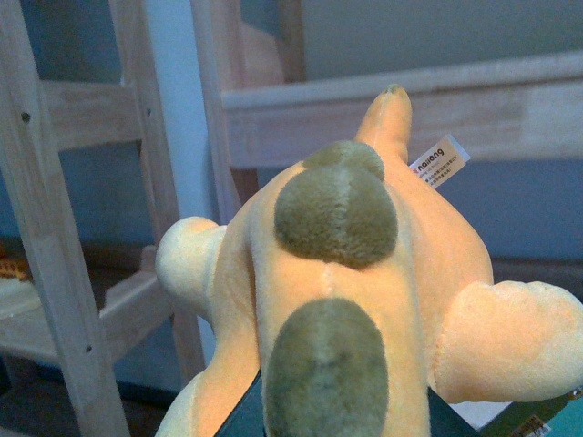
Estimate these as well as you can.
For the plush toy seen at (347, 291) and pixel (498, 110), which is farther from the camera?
Pixel (498, 110)
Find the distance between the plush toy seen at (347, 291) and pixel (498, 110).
300mm
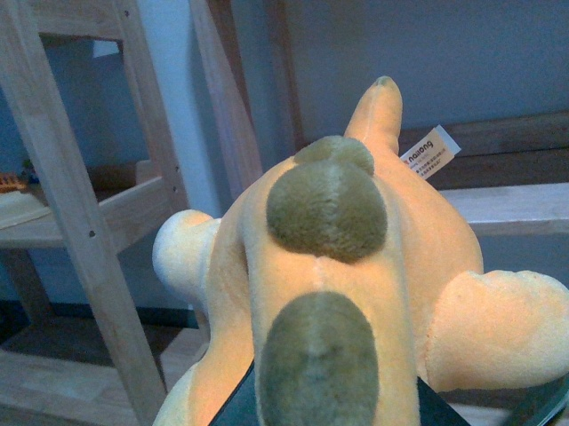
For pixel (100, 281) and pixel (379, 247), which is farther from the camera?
Pixel (100, 281)
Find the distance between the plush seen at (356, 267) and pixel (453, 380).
82mm
